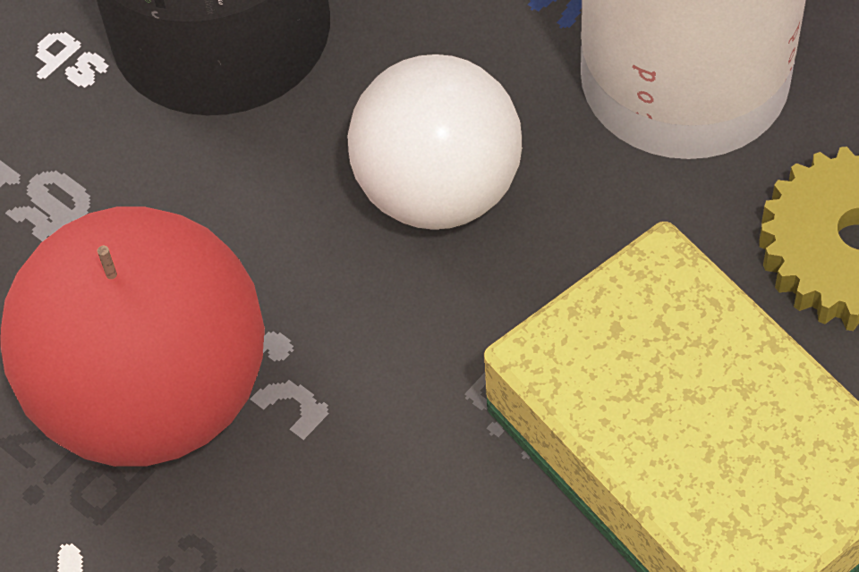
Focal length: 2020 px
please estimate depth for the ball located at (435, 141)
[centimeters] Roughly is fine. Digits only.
48

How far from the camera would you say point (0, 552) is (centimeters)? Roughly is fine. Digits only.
47

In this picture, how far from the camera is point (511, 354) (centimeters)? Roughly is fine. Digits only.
46

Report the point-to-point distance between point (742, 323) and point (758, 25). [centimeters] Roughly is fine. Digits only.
7

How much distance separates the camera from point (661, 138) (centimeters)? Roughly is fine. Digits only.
51

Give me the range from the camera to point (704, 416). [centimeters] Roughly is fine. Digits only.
45

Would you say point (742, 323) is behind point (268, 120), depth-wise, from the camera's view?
nope

